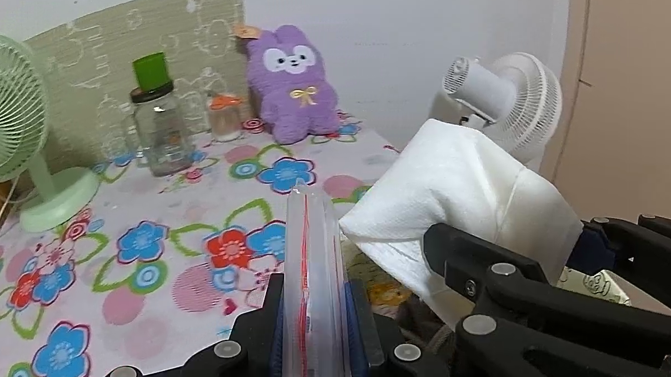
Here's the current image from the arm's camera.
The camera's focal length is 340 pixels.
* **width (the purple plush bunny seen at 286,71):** 4.6 inches
